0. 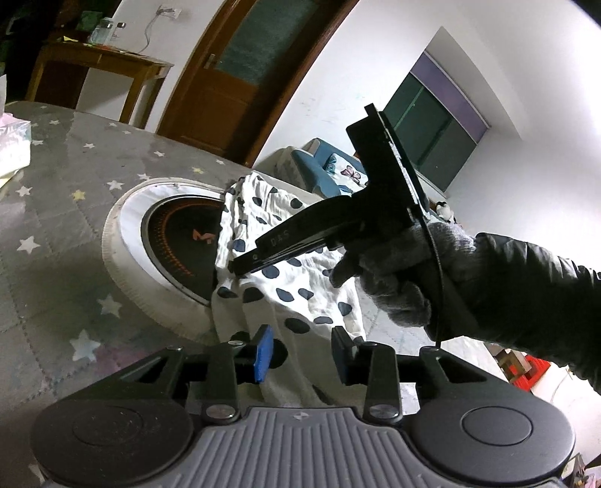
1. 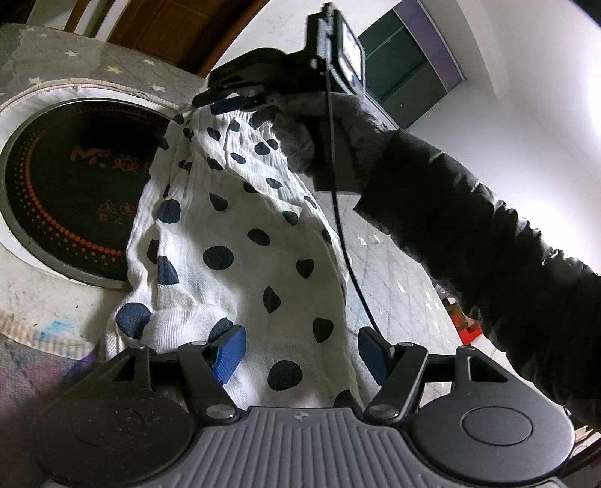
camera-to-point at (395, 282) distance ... 0.41 meters.
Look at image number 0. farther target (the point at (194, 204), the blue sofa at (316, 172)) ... The blue sofa at (316, 172).
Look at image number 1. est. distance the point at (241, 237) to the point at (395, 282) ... 0.29 meters.
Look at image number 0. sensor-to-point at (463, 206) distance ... 3.30 meters.
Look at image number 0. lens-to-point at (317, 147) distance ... 2.13 meters.
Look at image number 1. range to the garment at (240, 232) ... 0.21 meters.
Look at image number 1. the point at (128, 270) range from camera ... 0.14 meters.
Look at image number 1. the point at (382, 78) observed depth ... 2.71 meters.
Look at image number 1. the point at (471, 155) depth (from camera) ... 2.77 meters.
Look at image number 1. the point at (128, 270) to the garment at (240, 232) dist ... 0.09 meters.
